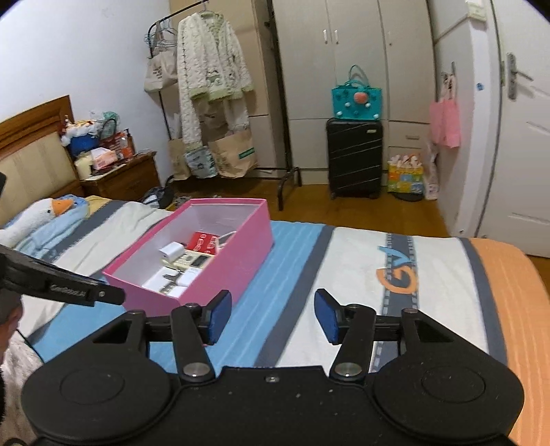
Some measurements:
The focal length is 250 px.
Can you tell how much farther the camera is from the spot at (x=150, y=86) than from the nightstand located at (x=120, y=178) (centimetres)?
38 cm.
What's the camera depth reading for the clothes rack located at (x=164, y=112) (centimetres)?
183 cm.
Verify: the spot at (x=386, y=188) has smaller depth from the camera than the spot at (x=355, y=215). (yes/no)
No.
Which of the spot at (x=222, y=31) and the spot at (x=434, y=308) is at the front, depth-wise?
The spot at (x=434, y=308).
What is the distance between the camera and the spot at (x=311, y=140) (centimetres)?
169 cm.
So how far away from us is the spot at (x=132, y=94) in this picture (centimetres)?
151 cm.
